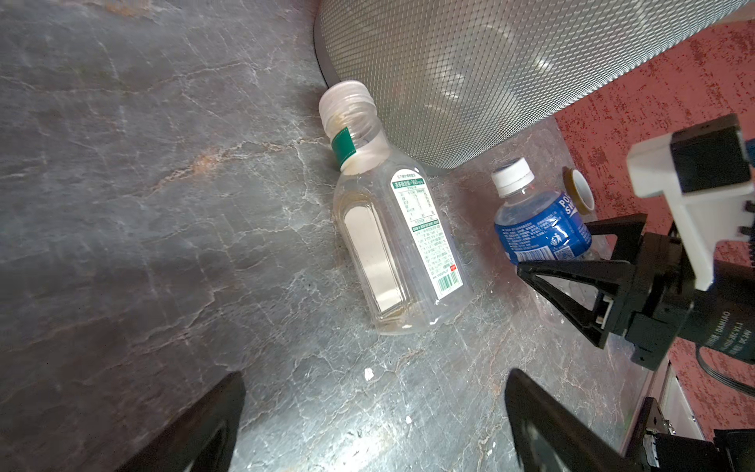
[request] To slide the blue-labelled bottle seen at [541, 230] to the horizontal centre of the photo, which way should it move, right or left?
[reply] left
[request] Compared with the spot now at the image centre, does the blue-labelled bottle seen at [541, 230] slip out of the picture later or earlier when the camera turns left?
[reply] earlier
